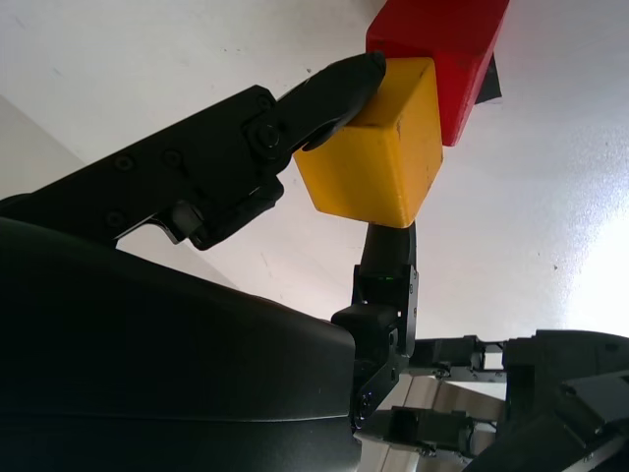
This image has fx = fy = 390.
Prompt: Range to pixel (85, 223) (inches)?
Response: about 2.7 in

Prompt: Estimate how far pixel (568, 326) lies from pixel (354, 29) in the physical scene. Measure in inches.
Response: about 12.9 in

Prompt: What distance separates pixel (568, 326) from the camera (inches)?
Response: about 14.2 in

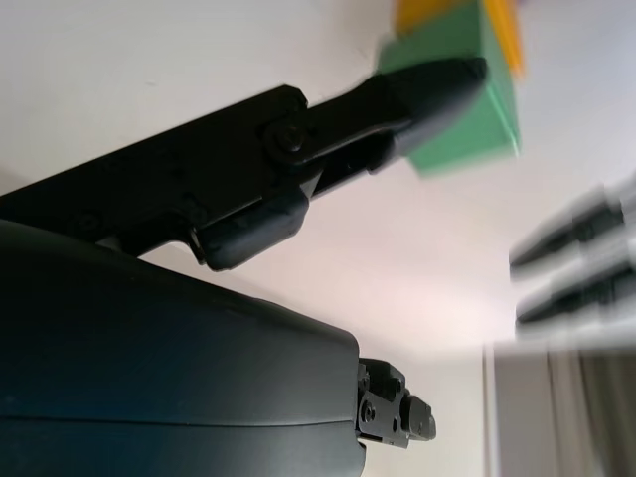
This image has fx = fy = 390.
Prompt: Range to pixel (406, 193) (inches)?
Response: about 16.5 in

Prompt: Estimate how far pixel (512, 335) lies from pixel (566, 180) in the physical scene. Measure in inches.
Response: about 15.4 in

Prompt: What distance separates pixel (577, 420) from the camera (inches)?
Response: about 57.0 in

